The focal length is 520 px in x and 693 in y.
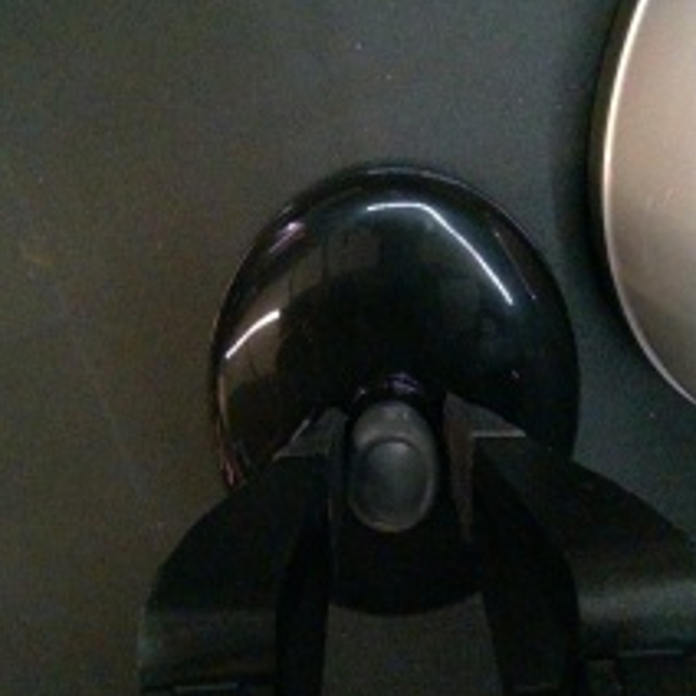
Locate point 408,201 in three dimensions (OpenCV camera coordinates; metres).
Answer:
(0.016, -0.029, 0.136)

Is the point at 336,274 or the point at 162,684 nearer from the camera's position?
the point at 162,684

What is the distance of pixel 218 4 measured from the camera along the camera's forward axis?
13.4 centimetres

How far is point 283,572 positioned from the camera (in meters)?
0.074

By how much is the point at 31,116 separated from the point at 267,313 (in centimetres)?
7.4

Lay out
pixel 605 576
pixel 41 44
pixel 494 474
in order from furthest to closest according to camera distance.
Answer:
pixel 41 44
pixel 494 474
pixel 605 576

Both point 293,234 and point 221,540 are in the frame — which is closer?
point 221,540

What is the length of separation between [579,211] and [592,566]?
93 millimetres

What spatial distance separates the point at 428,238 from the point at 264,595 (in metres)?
0.087

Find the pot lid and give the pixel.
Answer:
(392,293)

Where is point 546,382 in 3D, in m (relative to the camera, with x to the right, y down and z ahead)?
(0.057, 0.007, 0.144)

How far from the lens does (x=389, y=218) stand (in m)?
0.137

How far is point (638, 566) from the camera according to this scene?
7.1 centimetres

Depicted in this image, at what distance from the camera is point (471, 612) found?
6.84 inches

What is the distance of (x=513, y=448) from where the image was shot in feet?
0.353

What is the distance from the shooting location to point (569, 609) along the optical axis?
0.071m

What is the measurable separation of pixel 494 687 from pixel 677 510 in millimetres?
79

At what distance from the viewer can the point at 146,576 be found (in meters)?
0.178
